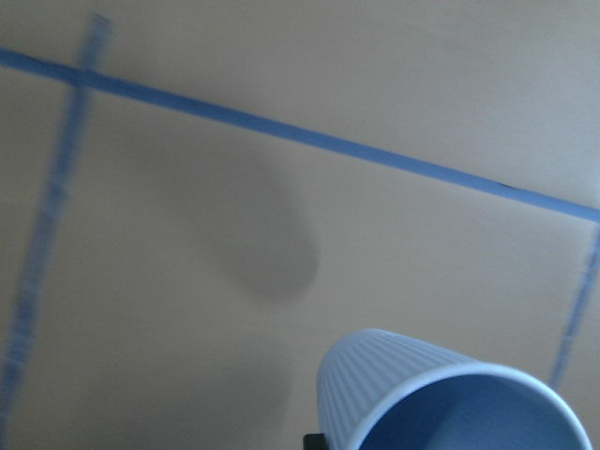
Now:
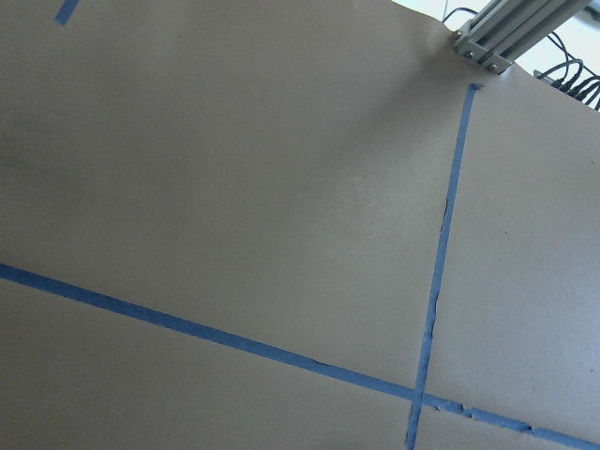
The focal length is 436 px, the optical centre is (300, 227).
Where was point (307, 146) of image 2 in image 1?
out of view
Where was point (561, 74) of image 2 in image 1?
out of view
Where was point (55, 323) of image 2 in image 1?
[237, 157]
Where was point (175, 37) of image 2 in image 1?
out of view
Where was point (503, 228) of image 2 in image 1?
out of view
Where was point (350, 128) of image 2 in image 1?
out of view
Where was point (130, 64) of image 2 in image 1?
out of view
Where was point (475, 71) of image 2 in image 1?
out of view
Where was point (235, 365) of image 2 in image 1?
[426, 193]
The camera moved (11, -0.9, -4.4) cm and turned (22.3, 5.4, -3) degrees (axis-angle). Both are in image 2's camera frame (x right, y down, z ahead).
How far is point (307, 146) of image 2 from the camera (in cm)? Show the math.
Same point in image 1: out of view, so can't triangulate
Depth by eye ≈ 41.2 cm
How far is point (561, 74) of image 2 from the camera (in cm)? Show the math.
Same point in image 1: out of view, so can't triangulate
Depth by eye ≈ 62.8 cm
